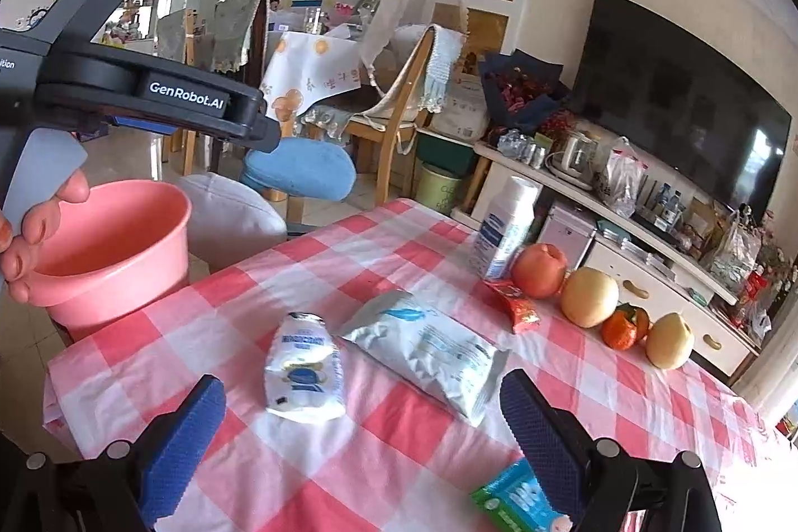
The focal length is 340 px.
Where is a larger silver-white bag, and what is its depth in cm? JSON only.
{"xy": [421, 352], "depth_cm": 27.5}
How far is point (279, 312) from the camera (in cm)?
31.1
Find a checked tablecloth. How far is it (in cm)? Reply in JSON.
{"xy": [367, 502], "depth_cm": 18.4}
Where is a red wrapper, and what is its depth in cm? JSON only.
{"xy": [517, 309], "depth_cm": 35.9}
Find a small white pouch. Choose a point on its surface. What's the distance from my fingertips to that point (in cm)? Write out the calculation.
Where the fingertips would meet: at (364, 374), depth ≈ 12.9 cm
Small white pouch: at (303, 366), depth ≈ 24.8 cm
Forward = object depth − fingertip depth = 24.8 − 12.9 = 11.9 cm
Right of the fingertips ≈ -4.5 cm
Down from the fingertips ≈ 2.8 cm
Total distance = √(forward² + right² + down²) = √(11.9² + (-4.5)² + 2.8²) = 13.0 cm
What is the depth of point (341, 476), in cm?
19.6
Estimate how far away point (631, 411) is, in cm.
27.5
